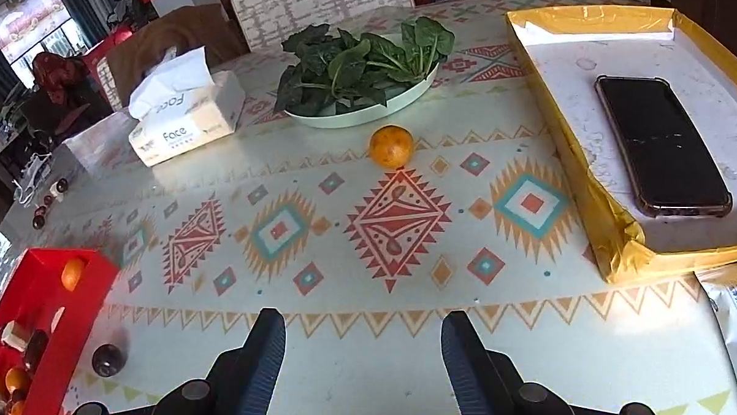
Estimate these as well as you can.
From this photo, how wide is the orange?
1.3 inches.

Estimate the camera's range to the orange.
10.7 inches.

What distance separates the desk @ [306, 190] from the camera?
12.2 inches.

